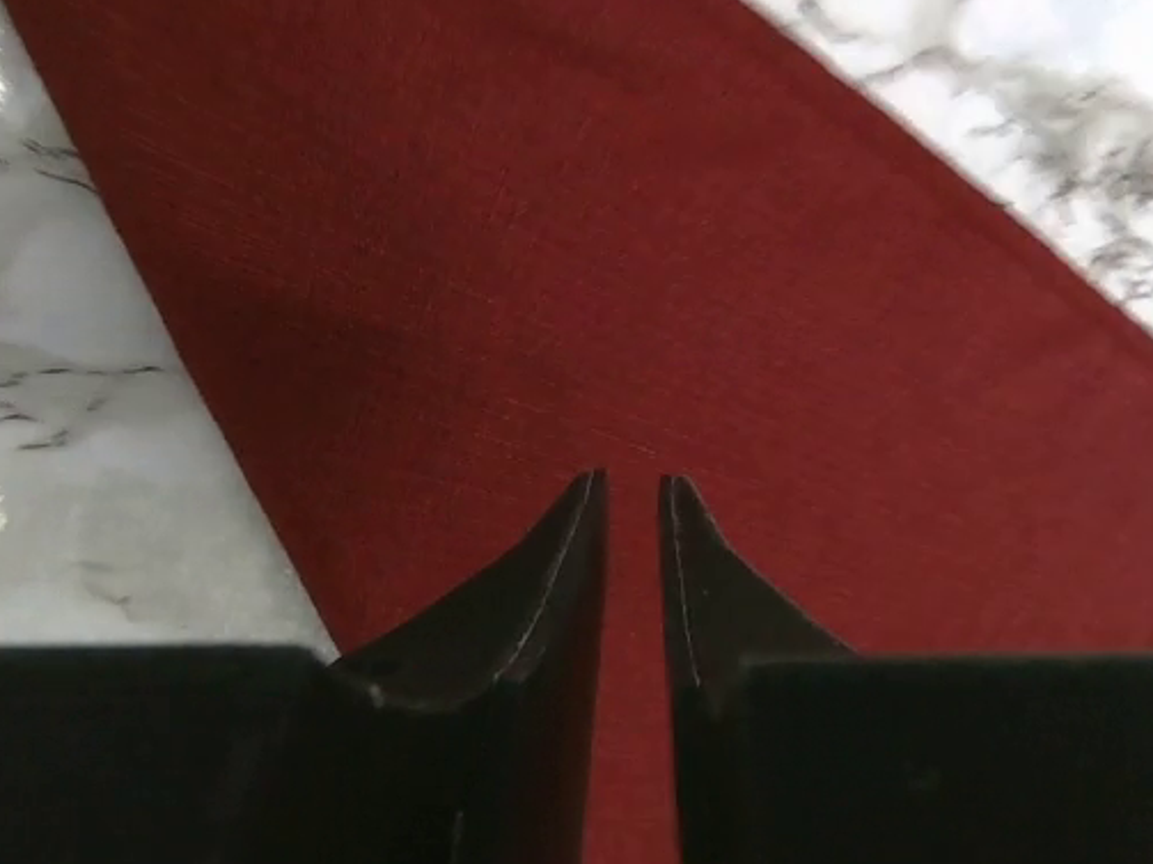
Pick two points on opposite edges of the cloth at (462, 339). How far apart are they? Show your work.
Real size ≈ 14.3 cm
Edges: (289, 549), (740, 6)
Apparent size = √((740 - 289)² + (549 - 6)²) = 706 px
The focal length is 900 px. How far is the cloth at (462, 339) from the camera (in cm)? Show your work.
Distance from the camera = focal length · real size / apparent size = 900 · 14.3 / 706 = 18.2 cm
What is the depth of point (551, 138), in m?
0.176
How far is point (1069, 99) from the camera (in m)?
0.249
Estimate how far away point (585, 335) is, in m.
0.192
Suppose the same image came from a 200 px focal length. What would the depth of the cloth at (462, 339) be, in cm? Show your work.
Distance from the camera = focal length · real size / apparent size = 200 · 14.3 / 706 = 4.1 cm
